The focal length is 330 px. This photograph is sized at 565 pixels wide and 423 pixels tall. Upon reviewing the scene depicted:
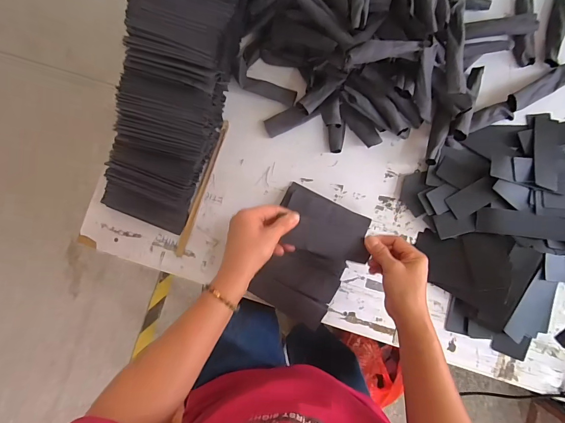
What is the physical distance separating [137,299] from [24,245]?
2.010 ft

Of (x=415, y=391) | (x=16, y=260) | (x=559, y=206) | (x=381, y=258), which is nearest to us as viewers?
(x=415, y=391)

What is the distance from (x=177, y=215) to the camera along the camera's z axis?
2.093ft

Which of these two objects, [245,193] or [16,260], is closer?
[245,193]

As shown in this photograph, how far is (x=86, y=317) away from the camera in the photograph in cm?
140.3

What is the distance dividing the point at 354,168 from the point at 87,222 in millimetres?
519

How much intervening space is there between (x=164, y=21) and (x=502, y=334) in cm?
76.8

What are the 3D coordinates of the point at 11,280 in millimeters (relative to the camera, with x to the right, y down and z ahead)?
(-1196, 309, 1543)

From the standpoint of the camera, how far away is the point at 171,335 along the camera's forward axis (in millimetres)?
385

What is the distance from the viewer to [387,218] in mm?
618

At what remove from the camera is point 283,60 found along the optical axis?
647 mm

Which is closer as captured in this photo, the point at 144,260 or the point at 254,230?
the point at 254,230

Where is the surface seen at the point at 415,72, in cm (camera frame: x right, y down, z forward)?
(23.0, -24.0, 56.6)

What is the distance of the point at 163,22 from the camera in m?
0.558

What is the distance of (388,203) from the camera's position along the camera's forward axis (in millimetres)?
621

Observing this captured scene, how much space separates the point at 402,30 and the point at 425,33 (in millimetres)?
51

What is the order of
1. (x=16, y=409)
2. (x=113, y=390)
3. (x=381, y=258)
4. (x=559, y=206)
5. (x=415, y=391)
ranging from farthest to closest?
1. (x=16, y=409)
2. (x=559, y=206)
3. (x=381, y=258)
4. (x=415, y=391)
5. (x=113, y=390)

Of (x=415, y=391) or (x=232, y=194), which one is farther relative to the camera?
(x=232, y=194)

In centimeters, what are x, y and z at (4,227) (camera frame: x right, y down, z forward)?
(-125.3, 7.3, 159.0)

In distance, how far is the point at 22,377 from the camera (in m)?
1.356

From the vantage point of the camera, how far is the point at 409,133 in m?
0.626

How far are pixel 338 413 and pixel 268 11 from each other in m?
0.642

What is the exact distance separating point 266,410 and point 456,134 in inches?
21.32
